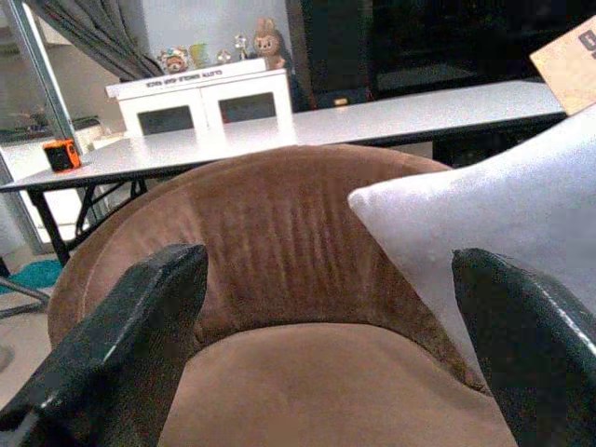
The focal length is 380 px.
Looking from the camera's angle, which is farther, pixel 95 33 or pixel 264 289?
pixel 95 33

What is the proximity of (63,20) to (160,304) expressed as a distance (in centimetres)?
205.1

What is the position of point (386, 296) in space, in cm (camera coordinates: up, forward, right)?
(-14.0, 73.9, 16.3)

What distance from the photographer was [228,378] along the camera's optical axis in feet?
2.24

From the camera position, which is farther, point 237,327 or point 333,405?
point 237,327

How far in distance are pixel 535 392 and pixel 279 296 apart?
74.2 centimetres

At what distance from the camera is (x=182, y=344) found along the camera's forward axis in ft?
0.28

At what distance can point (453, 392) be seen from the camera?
0.61m

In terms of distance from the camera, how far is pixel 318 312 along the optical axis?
0.80 metres

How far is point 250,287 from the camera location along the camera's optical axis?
79.4cm

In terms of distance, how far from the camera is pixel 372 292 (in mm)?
757

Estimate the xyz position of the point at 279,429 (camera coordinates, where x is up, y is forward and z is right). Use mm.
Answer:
(-305, 561, -35)

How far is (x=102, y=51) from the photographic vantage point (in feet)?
5.49

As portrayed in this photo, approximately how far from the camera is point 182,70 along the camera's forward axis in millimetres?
1670

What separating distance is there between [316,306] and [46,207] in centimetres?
84.2

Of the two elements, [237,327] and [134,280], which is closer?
[134,280]

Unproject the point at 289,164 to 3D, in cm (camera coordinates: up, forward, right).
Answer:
(13.1, 82.2, -3.1)

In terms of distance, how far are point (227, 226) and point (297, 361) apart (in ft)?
1.00

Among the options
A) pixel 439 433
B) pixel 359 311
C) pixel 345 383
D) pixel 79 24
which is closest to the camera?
pixel 439 433

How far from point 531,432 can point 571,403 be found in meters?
0.01

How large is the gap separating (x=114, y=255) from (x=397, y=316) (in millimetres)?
543

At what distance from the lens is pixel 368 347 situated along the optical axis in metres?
0.72

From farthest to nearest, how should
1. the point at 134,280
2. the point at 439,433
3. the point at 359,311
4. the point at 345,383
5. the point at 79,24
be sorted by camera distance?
the point at 79,24, the point at 359,311, the point at 345,383, the point at 439,433, the point at 134,280
